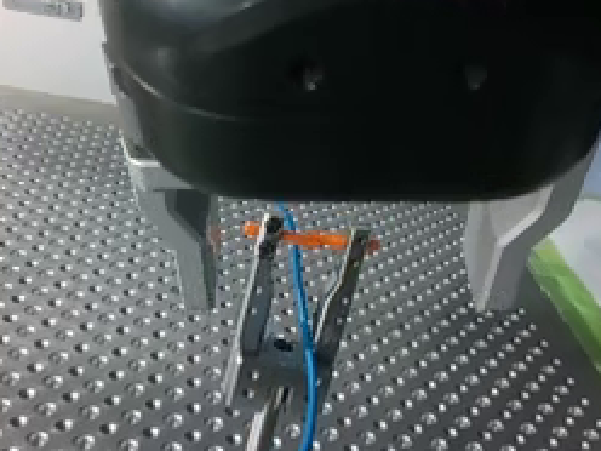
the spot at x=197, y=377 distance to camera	39.2 centimeters
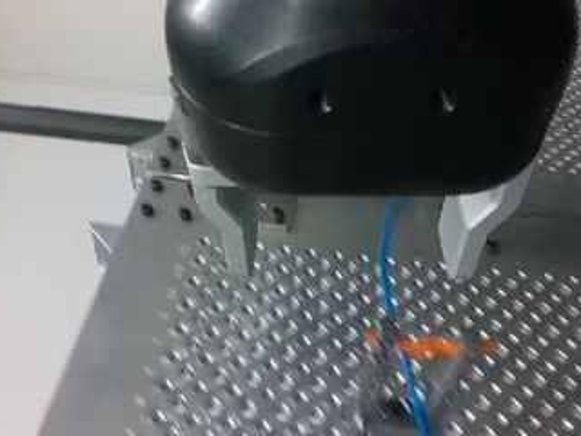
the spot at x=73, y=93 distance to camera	183.0 centimeters
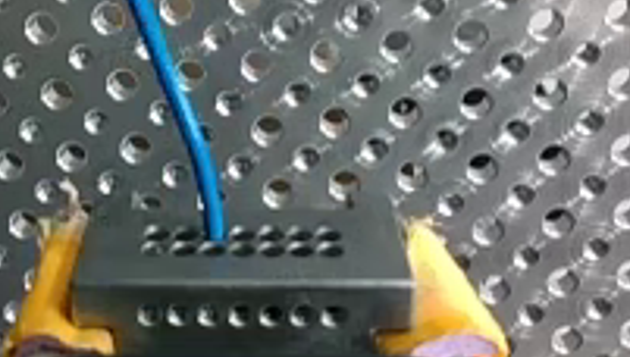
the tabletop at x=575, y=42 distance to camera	26.8 centimeters
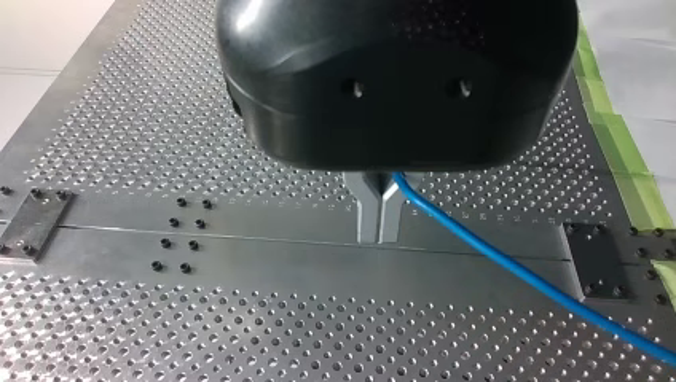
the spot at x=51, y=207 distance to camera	56.1 centimeters
